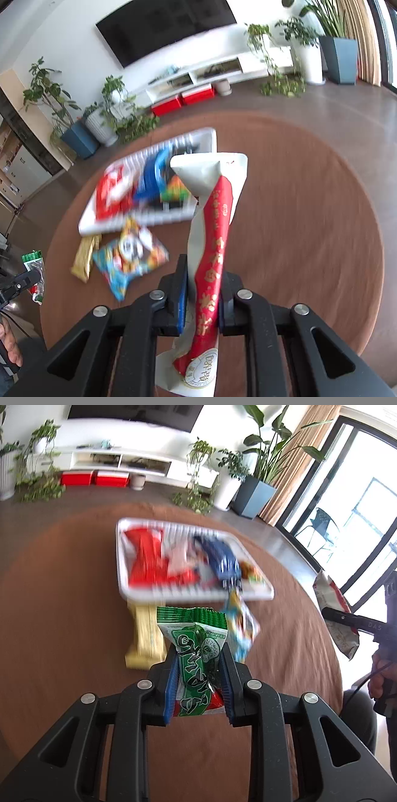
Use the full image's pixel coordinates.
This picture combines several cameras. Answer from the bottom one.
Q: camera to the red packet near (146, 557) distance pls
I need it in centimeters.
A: about 24.9 cm
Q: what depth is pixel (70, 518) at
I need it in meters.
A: about 0.300 m
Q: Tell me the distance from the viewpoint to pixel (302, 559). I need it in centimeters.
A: about 214.8 cm
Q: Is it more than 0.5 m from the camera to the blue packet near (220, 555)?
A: no
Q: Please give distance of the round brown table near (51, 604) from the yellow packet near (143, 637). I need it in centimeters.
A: about 13.4 cm
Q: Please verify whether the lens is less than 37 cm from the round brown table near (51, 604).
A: yes
